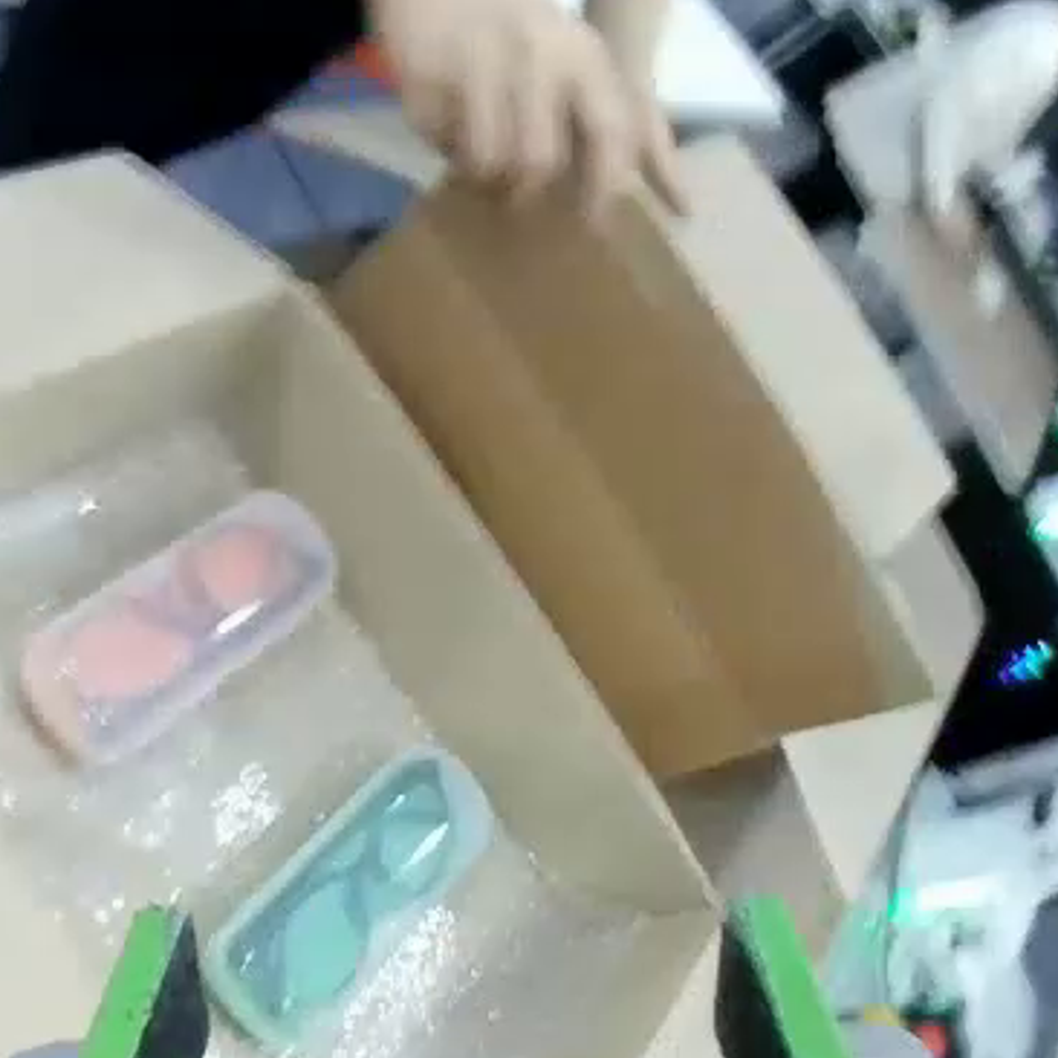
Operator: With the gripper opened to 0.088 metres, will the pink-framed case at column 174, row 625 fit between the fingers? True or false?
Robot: true
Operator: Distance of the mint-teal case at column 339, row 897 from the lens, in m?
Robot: Approximately 0.43 metres.
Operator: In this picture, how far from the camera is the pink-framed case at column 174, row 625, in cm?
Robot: Roughly 44 centimetres from the viewpoint.
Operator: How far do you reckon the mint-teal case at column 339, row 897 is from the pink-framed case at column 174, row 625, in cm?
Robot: It comes to 14 centimetres.
